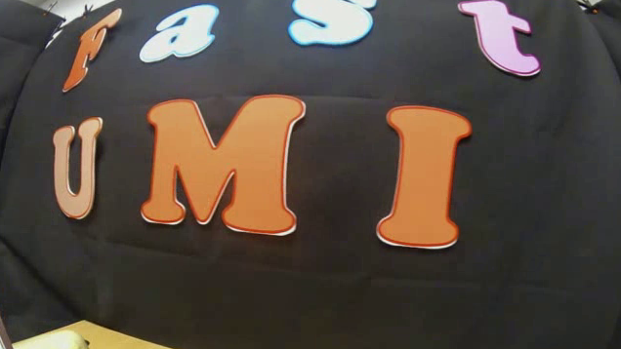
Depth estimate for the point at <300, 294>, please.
57.9 centimeters.
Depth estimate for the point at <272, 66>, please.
62.9 centimeters.
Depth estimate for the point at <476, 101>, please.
55.8 centimeters.
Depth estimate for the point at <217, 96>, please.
64.3 centimeters.
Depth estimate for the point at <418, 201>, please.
56.0 centimeters.
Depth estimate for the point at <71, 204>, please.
69.1 centimeters.
